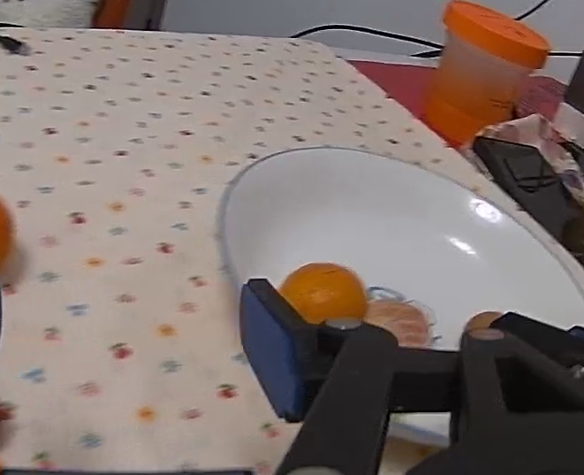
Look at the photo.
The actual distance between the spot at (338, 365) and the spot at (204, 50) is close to 49.6 centimetres.
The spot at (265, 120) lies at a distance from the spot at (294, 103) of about 5.0 centimetres.
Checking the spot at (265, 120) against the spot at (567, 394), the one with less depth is the spot at (567, 394).
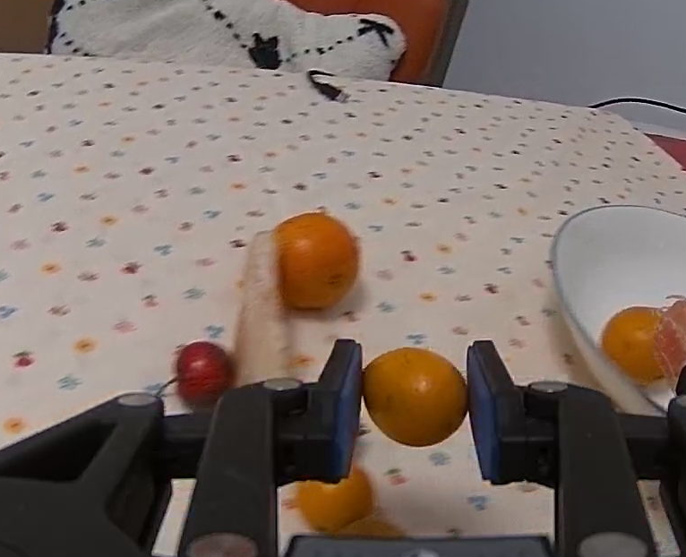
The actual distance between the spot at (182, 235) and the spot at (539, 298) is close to 18.8 centimetres.
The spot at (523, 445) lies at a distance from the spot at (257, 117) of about 38.0 centimetres.
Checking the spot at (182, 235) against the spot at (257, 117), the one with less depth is the spot at (182, 235).
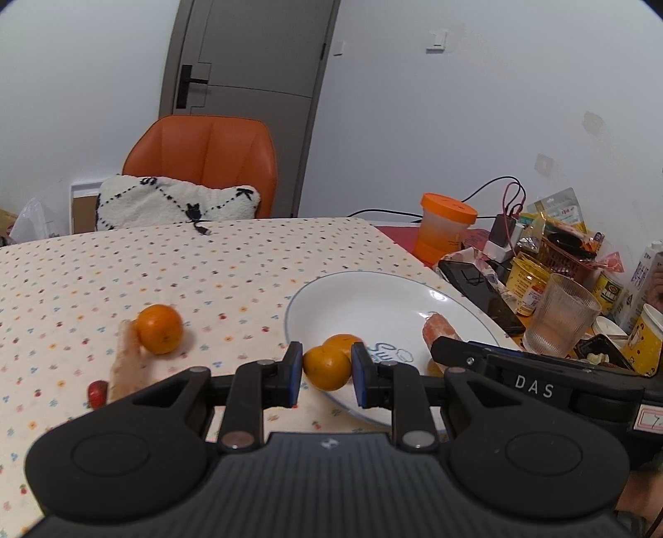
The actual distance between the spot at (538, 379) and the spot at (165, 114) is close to 170.6 centimetres.
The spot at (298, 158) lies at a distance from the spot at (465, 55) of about 118.5 centimetres.
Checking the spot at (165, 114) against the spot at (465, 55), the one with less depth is the spot at (465, 55).
